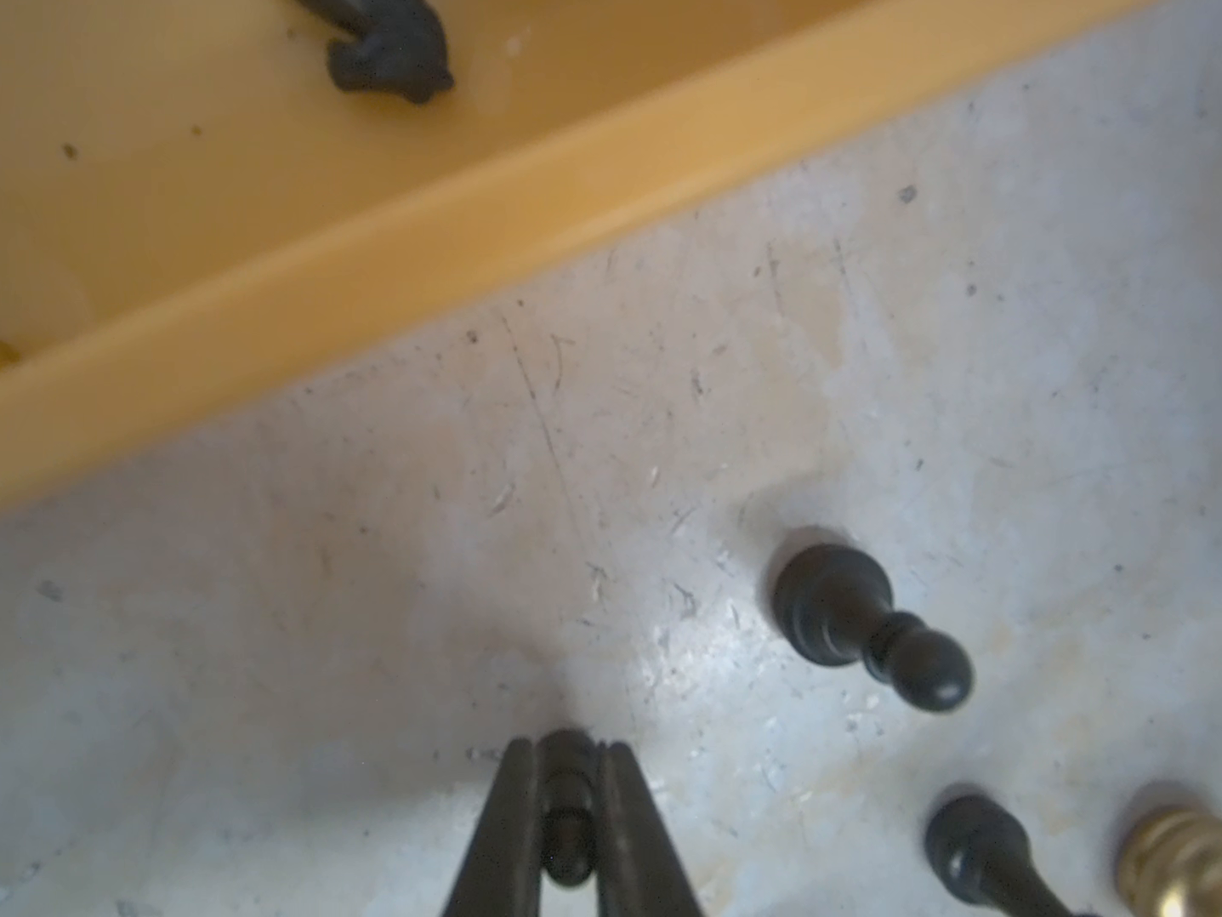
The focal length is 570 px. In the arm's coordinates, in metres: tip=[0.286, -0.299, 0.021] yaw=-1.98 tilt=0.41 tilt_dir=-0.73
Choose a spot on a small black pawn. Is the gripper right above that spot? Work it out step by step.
Small black pawn: at (568, 791)
Spot straight below the gripper: (548, 753)
Error right in the image ≈ 0.003 m
Error up in the image ≈ -0.003 m
Image right, in the arm's axes = (cos(yaw), sin(yaw)) = (cos(-1.98), sin(-1.98)) = (-0.398, -0.917)
Image up, in the arm's axes = (-sin(yaw), cos(yaw)) = (0.917, -0.398)
Move = error right * image right + error up * image up = 0.003 * (-0.398, -0.917) + (-0.003) * (0.917, -0.398) = (-0.004, -0.002) m
New position = tip + move = (0.286, -0.299) + (-0.004, -0.002) = (0.282, -0.301) m
Length of the move = sqrt((-0.004)^2 + (-0.002)^2) = 0.004 m
Lined up (within 0.02 m)? 0.004 < 0.02, so yes
